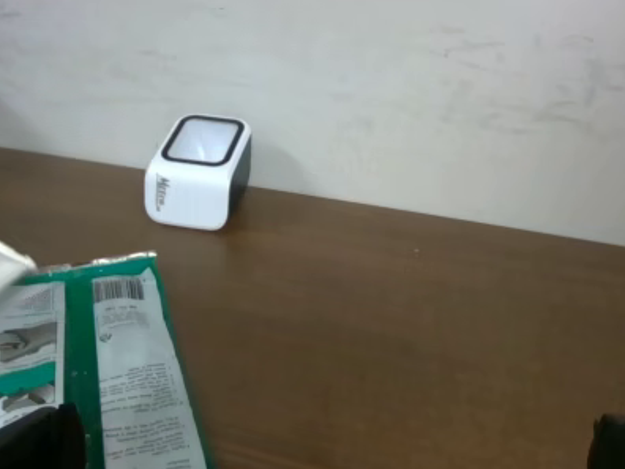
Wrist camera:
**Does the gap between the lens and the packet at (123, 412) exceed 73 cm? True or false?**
False.

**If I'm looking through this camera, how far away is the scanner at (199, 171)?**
53.1 cm.

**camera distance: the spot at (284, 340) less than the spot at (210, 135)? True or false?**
True.

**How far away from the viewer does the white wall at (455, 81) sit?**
55.3 cm.

